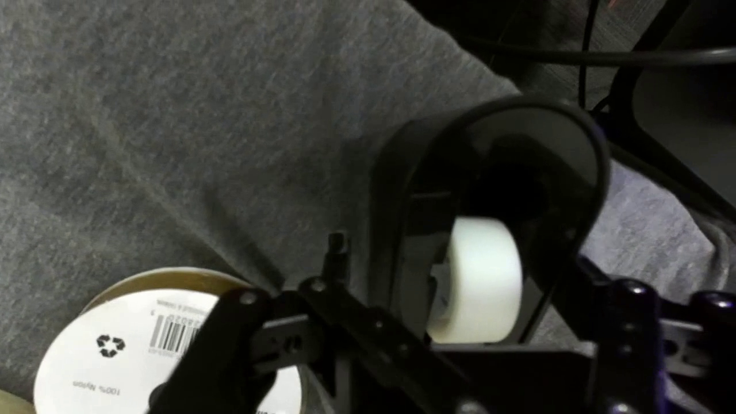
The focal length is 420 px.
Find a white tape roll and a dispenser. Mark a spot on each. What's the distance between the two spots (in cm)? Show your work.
White tape roll: pixel (486, 282), depth ≈ 13.8 cm
Dispenser: pixel (397, 167), depth ≈ 14.7 cm
Gap across the image ≈ 4.8 cm
Depth gap = 14.7 - 13.8 = 0.9 cm
Total distance = √(gap across the image² + depth gap²) = √(4.8² + 0.9²) = 4.9 cm
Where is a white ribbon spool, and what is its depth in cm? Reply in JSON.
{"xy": [127, 345], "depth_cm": 16.0}
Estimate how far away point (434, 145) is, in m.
0.129
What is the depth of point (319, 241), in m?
0.184
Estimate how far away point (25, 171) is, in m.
0.156
